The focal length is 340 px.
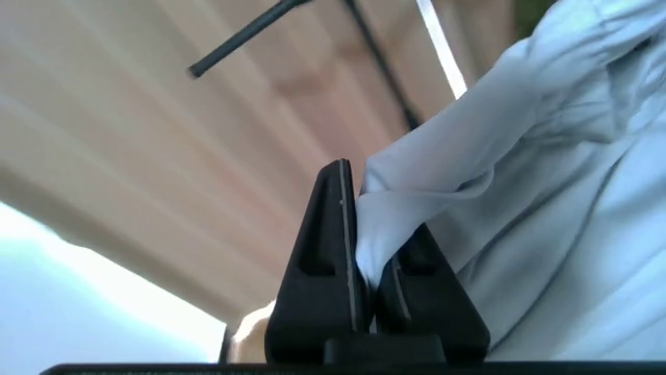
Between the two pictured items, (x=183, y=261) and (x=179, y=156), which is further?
(x=183, y=261)

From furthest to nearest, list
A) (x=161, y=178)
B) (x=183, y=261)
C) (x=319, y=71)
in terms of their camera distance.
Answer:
(x=183, y=261)
(x=161, y=178)
(x=319, y=71)

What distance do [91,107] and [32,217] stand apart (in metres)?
0.553

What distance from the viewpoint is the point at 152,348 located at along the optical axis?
1.331 m

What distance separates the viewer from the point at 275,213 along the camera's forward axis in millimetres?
1132

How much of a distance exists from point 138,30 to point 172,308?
1164 millimetres

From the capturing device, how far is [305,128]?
912mm

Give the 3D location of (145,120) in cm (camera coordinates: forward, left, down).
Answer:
(88.4, 48.4, -17.5)

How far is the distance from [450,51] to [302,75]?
1.134 feet

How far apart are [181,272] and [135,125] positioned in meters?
0.714

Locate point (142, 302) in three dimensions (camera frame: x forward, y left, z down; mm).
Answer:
(1360, 759, 472)

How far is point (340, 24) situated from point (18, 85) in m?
0.799

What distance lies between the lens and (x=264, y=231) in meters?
1.200

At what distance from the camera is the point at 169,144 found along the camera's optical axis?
0.936m

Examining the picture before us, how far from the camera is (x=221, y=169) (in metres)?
1.001

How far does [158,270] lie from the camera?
1369 millimetres

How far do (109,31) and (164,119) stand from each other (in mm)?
226

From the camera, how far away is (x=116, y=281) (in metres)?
1.298

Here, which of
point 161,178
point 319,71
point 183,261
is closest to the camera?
point 319,71

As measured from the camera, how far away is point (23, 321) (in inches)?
39.51

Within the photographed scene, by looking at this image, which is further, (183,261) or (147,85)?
(183,261)

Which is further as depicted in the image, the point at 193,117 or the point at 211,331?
the point at 211,331

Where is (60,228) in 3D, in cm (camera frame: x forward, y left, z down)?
(116.3, 93.3, 14.7)
